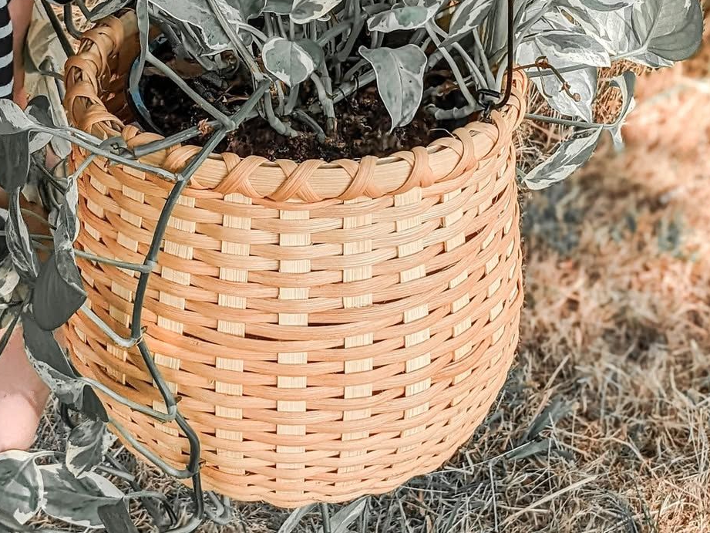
(1) How far is the basket rim at [277, 172] from me, looking through this camera?
Solution: 70 cm
(2) Give me the depth of the point at [257, 261].
Solution: 71 cm
(3) I'd like the distance from the camera to the woven basket at [301, 296].
Solution: 72 cm
